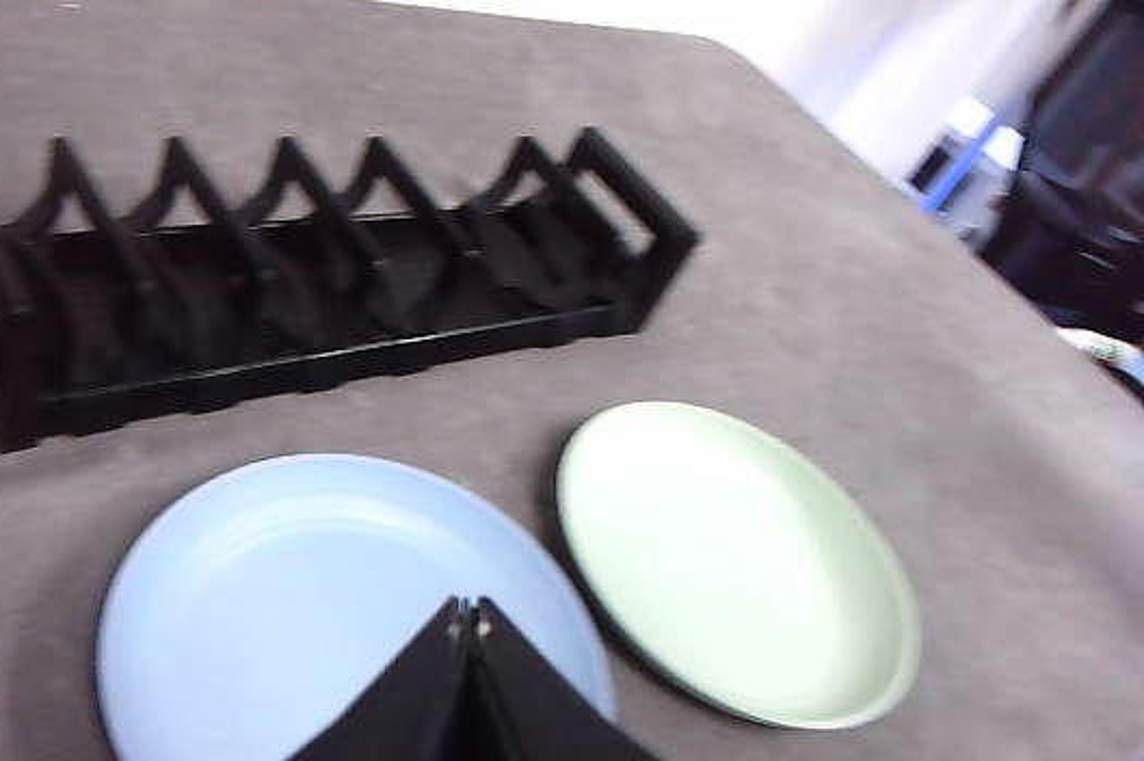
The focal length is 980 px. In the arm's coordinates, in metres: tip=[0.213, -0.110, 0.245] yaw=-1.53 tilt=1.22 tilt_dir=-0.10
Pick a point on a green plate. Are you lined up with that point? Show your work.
Green plate: at (734, 558)
Where the gripper would land, going straight down: below the image
Gap right in the image ≈ 0.234 m
Gap up in the image ≈ 0.264 m
Image right, in the arm's axes = (cos(yaw), sin(yaw)) = (cos(-1.53), sin(-1.53)) = (0.041, -0.999)
Image up, in the arm's axes = (-sin(yaw), cos(yaw)) = (0.999, 0.041)
Move = gap right · image right + gap up · image up = 0.234 · (0.041, -0.999) + 0.264 · (0.999, 0.041) = (0.273, -0.223) m
Target = tip + move = (0.213, -0.110) + (0.273, -0.223) = (0.486, -0.333) m
Length of the move = √(0.273² + (-0.223)²) = 0.353 m
Lined up (within 0.02 m)? 0.353 ≥ 0.02, so no
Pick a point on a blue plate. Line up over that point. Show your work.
Blue plate: at (314, 638)
Where the gripper would land, going straight down: below the image
Gap right in the image ≈ 0.017 m
Gap up in the image ≈ 0.159 m
Image right, in the arm's axes = (cos(yaw), sin(yaw)) = (cos(-1.53), sin(-1.53)) = (0.041, -0.999)
Image up, in the arm's axes = (-sin(yaw), cos(yaw)) = (0.999, 0.041)
Move = gap right · image right + gap up · image up = 0.017 · (0.041, -0.999) + 0.159 · (0.999, 0.041) = (0.160, -0.010) m
Target = tip + move = (0.213, -0.110) + (0.160, -0.010) = (0.373, -0.120) m
Length of the move = √(0.160² + (-0.010)²) = 0.160 m
Lined up before the move (within 0.02 m)? 0.160 ≥ 0.02, so no
